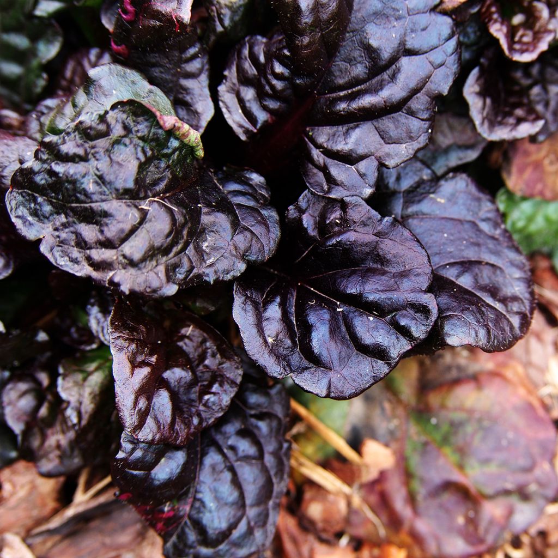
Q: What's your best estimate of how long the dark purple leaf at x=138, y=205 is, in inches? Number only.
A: 2.4
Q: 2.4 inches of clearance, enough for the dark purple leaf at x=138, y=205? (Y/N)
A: Y
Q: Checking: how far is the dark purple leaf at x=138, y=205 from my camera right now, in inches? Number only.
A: 6.5
